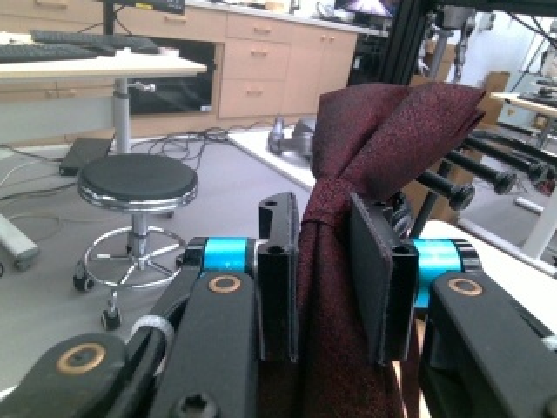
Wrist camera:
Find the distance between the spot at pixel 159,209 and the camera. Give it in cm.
I'd say 96.3 cm.
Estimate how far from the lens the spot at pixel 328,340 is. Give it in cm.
I'd say 8.6 cm.
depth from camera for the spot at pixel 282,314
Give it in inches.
Looks like 3.1 in.
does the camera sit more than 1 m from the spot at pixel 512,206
Yep.
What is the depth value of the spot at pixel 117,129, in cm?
The camera is 169.8 cm from the spot at pixel 117,129.
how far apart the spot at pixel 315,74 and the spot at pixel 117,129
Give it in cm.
That's roughly 191.8 cm.
